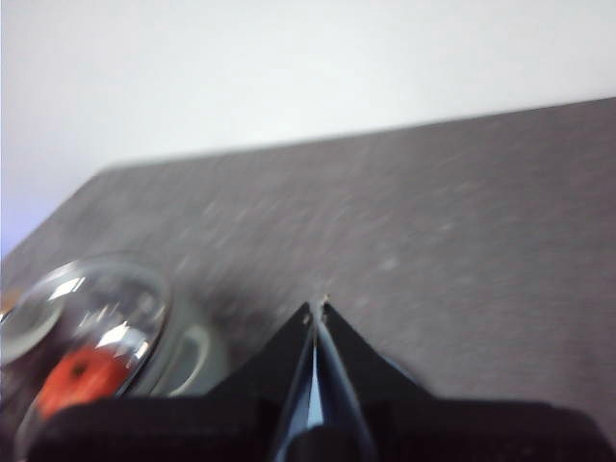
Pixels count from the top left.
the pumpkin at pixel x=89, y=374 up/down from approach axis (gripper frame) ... Down 190 millimetres
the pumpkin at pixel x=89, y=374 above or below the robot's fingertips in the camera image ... Below
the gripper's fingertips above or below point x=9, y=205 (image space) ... Below
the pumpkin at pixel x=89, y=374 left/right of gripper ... Left
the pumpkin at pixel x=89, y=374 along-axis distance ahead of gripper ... 201 millimetres
